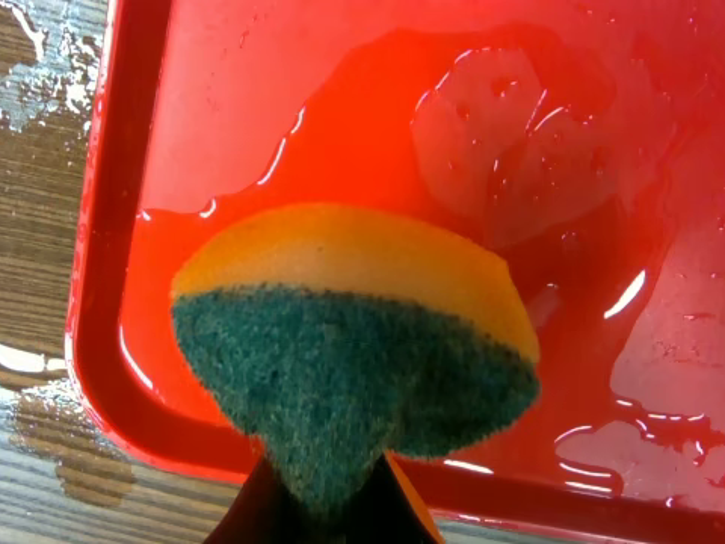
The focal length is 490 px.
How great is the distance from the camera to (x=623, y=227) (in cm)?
19.1

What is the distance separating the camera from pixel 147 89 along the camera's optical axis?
0.15 metres

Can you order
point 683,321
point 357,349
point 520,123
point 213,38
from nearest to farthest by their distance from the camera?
point 357,349 < point 213,38 < point 520,123 < point 683,321

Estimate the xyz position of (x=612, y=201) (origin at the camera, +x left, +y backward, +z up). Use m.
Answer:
(-0.092, -0.188, 0.026)

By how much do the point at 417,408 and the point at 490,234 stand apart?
0.390 feet

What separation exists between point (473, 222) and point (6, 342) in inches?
7.07

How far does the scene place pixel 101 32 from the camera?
0.15m

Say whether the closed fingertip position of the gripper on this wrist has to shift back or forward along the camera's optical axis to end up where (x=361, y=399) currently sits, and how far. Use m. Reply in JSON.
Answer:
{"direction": "back", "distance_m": 0.025}

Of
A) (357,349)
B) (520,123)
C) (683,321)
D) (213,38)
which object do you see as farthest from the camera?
(683,321)

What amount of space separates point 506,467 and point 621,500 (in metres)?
0.06

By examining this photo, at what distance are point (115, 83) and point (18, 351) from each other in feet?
0.35

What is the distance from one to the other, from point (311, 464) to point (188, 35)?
0.14m

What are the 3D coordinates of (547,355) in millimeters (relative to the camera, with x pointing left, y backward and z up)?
(-74, -202, -34)

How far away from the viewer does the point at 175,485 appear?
0.649ft

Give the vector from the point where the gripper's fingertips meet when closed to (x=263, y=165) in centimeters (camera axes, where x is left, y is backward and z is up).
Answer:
(2.6, -7.3, 7.1)

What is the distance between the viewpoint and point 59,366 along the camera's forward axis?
17.8cm

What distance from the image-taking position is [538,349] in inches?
7.86

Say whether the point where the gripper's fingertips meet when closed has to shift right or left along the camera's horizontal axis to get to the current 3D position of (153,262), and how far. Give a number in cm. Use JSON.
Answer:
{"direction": "left", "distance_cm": 6.7}

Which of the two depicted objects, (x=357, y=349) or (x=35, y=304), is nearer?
(x=357, y=349)

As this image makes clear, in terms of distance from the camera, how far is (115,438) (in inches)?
6.69

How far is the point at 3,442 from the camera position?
0.18 metres

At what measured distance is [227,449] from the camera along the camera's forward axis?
18.7cm

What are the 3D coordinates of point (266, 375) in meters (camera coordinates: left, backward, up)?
(0.014, -0.071, -0.015)

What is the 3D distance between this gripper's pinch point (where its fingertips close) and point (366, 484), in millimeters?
28

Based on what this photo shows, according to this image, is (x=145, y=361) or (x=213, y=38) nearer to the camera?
(x=213, y=38)

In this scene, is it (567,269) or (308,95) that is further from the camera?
(567,269)
